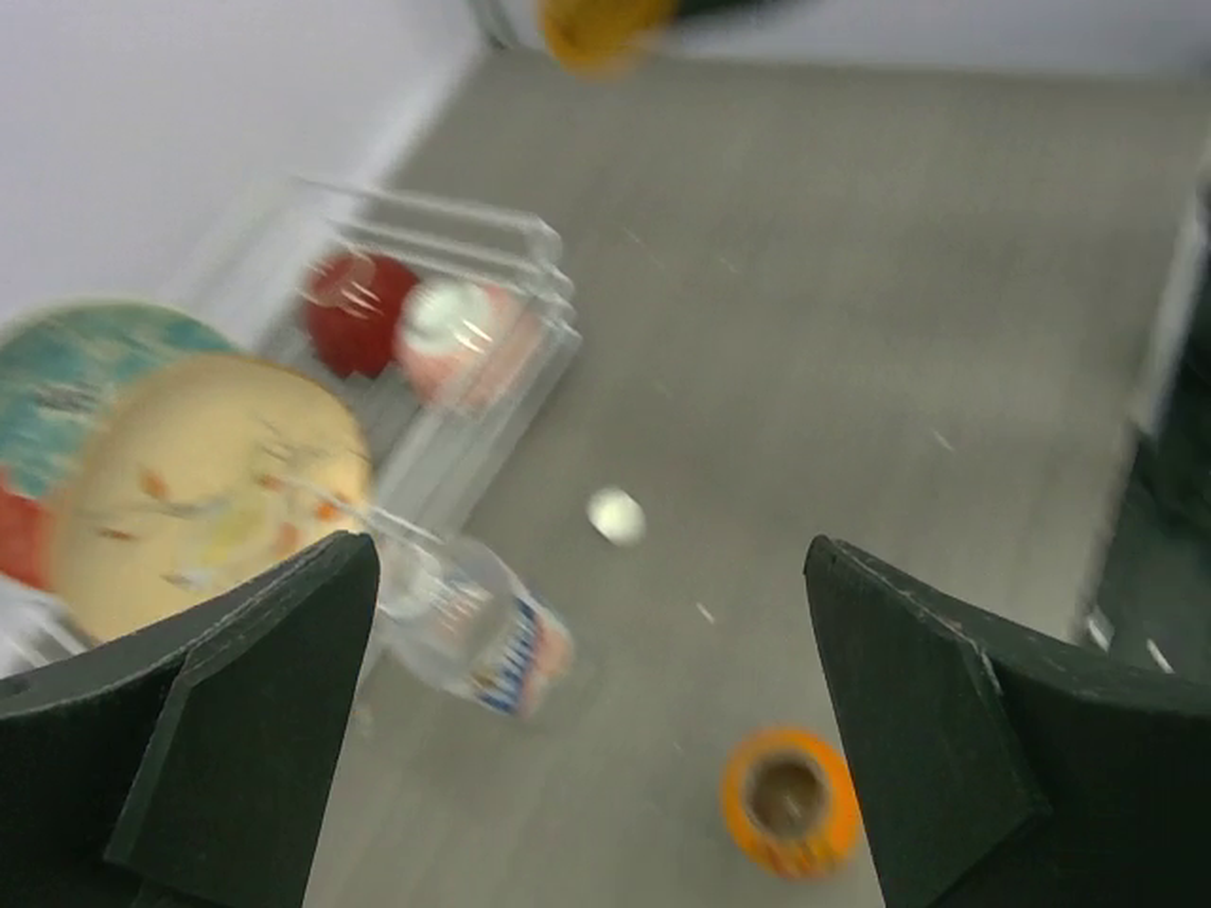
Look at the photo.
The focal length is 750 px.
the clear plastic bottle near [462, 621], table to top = 182 mm
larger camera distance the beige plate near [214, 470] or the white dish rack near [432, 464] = the white dish rack
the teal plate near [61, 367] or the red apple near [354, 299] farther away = the red apple
